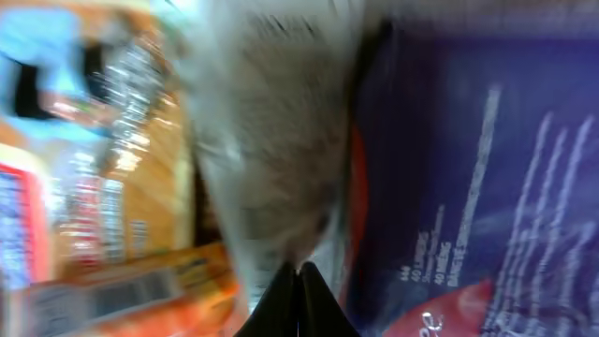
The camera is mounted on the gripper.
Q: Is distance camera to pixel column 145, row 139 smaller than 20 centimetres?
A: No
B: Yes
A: B
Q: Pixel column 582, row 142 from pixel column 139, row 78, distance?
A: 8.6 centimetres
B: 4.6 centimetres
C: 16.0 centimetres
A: C
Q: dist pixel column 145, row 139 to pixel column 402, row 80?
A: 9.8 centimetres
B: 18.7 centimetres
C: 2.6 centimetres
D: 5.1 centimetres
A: A
